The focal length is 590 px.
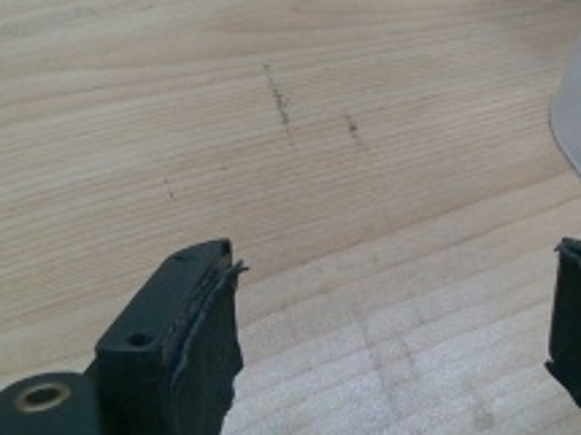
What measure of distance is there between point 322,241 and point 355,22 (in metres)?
0.10

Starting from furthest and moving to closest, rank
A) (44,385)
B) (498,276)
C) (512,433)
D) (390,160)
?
(390,160) > (498,276) > (512,433) > (44,385)

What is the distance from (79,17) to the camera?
0.24 meters

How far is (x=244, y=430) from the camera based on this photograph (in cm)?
15.1

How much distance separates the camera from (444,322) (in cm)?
16.2

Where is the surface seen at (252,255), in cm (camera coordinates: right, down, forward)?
(-1.1, 1.2, 17.8)

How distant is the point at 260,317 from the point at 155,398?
98mm

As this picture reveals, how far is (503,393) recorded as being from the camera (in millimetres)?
150

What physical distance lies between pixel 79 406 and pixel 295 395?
9.7 cm

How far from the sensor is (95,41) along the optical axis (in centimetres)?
23.0

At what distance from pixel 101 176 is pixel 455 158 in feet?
0.38

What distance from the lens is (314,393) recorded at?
155 mm

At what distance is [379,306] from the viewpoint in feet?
0.55

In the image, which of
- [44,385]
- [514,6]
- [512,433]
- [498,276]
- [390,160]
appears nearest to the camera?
[44,385]

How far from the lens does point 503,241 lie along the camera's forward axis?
0.570 ft

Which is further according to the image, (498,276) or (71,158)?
(71,158)

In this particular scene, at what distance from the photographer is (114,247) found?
0.18 metres

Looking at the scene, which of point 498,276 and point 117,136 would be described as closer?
point 498,276

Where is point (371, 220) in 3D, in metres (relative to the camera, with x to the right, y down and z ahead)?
(0.025, 0.001, 0.181)

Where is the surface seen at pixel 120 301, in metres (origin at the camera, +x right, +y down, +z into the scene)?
(-0.049, 0.024, 0.173)

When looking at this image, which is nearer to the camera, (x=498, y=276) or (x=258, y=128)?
(x=498, y=276)

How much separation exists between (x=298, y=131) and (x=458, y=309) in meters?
0.08
